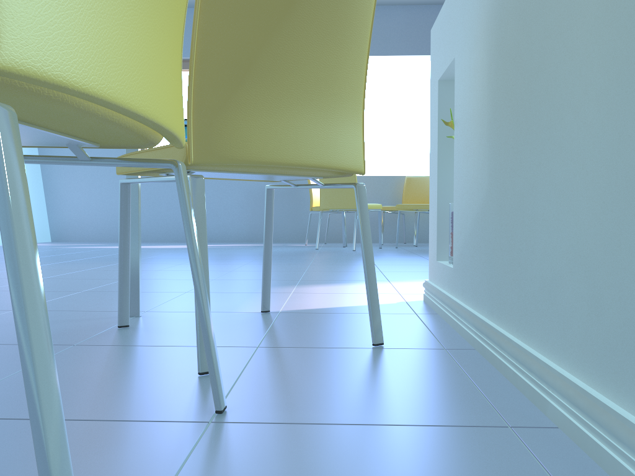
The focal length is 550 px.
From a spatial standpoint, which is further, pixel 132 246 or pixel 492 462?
pixel 132 246

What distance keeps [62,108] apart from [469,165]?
86cm

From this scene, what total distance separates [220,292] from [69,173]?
4.84 metres

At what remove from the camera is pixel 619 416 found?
51cm

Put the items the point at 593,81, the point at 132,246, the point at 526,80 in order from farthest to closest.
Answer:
1. the point at 132,246
2. the point at 526,80
3. the point at 593,81

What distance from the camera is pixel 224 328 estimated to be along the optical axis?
47.9 inches

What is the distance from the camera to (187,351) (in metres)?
1.00

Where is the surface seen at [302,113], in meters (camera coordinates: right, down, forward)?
(-0.03, -0.22, 0.98)

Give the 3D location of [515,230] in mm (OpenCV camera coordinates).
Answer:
(302, -11, 841)

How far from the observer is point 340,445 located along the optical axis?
586 mm

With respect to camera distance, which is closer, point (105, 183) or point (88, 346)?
point (88, 346)

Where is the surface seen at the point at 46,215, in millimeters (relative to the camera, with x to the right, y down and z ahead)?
(-2941, -246, 5975)

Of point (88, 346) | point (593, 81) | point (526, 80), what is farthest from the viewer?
point (88, 346)

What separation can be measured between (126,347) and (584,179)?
0.83 meters

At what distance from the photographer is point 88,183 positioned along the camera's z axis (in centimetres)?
596

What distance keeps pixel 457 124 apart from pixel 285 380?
73 centimetres

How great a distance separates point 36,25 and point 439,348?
862 mm

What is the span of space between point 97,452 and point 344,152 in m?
0.67

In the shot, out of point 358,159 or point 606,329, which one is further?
point 358,159

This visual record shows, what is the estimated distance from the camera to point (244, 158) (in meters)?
0.91

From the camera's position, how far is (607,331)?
55cm

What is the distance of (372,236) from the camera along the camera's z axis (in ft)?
19.2

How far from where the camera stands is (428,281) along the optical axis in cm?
160
